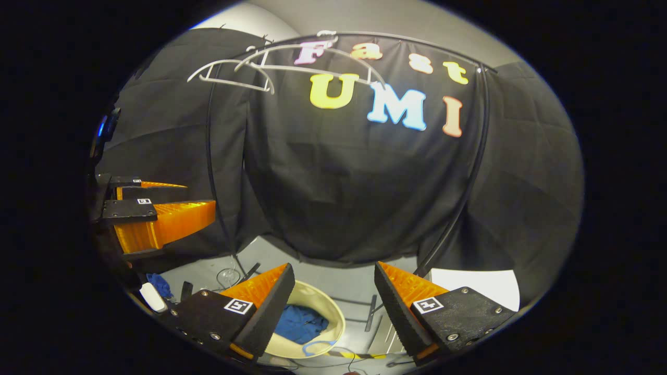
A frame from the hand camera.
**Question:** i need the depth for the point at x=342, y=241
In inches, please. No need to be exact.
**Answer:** 46

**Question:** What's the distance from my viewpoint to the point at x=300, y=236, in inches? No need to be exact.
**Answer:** 45

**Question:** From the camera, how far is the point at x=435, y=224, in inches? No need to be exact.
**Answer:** 42

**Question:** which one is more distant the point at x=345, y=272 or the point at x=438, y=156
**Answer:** point at x=345, y=272

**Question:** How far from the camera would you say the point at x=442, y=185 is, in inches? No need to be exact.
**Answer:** 38

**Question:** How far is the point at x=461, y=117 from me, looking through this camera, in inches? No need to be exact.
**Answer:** 29

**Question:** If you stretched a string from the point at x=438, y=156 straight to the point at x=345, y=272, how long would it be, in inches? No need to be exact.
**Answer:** 44

